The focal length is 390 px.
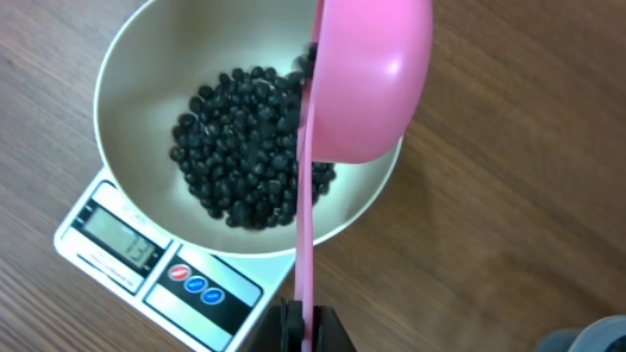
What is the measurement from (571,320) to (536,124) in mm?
163

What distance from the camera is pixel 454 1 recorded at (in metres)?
0.36

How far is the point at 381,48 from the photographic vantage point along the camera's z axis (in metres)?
0.10

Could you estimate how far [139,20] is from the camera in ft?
0.70

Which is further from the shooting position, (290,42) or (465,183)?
(465,183)

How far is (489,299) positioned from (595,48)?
0.25m

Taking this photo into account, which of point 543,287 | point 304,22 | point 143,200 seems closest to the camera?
point 143,200

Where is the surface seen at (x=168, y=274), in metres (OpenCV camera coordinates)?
(-0.101, 0.069, 0.266)

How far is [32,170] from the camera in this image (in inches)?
11.41

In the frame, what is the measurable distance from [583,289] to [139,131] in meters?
0.35

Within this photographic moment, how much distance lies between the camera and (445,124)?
33.1 centimetres

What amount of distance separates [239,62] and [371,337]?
226 millimetres

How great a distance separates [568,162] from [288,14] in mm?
266

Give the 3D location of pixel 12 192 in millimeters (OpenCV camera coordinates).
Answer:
(-229, 12, 285)

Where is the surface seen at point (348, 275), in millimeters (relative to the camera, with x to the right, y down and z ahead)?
(27, 77, 297)

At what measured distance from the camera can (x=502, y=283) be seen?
1.007 ft

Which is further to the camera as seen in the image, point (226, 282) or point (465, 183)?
point (465, 183)

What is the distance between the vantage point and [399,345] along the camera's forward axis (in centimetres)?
29.0

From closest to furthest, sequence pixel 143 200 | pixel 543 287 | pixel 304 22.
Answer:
pixel 143 200
pixel 304 22
pixel 543 287

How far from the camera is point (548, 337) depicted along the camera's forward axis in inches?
11.25

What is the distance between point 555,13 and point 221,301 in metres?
0.39

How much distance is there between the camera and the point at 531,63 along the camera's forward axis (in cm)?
35.0

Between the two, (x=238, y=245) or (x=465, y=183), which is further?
(x=465, y=183)
